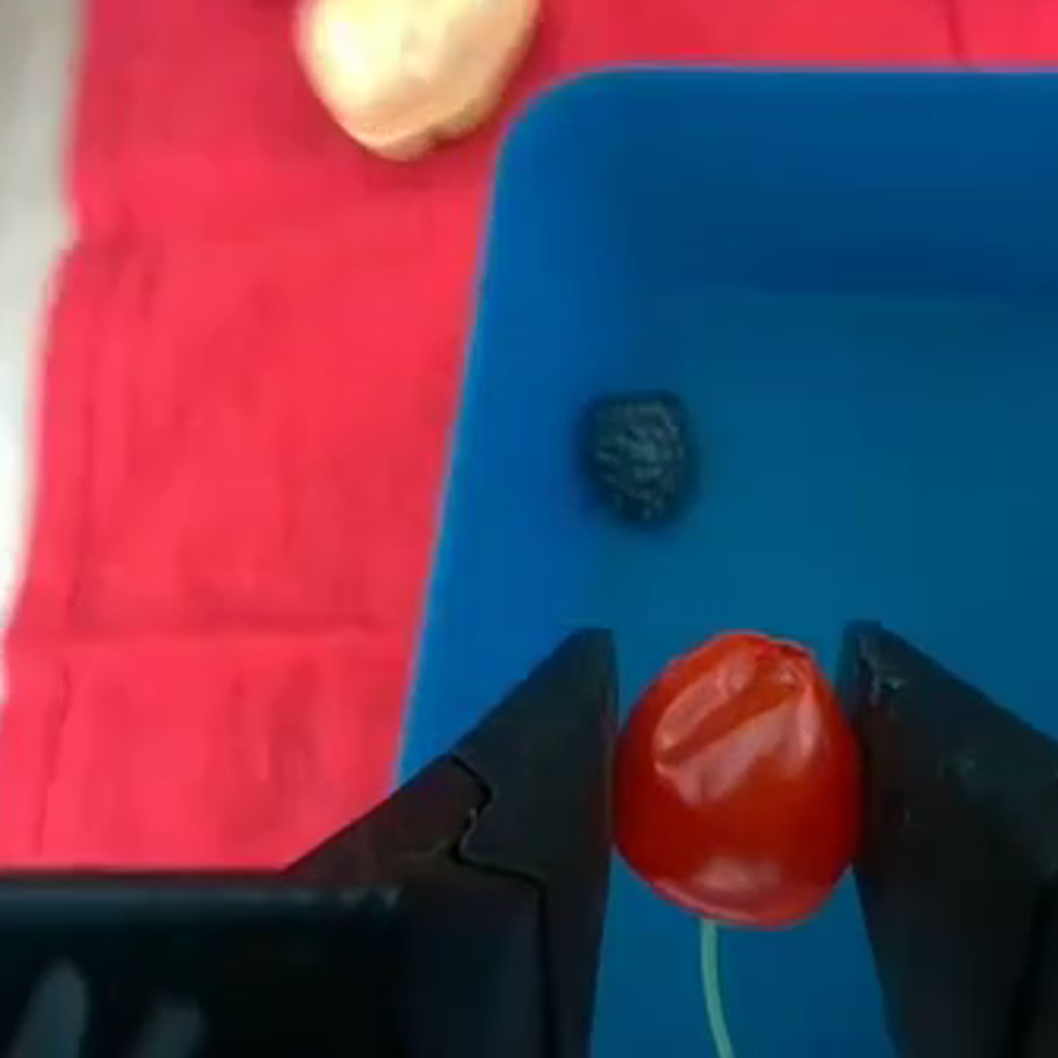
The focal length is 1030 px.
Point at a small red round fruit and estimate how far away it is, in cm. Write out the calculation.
Location: (731, 781)
Edge pixels: (724, 923), (753, 637)
Size in the image = sqrt((753 - 724)**2 + (923 - 637)**2) = 287 px
Real size ~ 2.6 cm
Distance = focal length * real size / size in the image = 1030 * 2.6 / 287 = 9.3 cm
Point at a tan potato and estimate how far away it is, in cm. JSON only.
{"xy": [418, 36], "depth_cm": 22.6}
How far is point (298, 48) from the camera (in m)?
0.26
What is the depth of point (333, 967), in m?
0.04
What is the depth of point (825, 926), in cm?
18.7
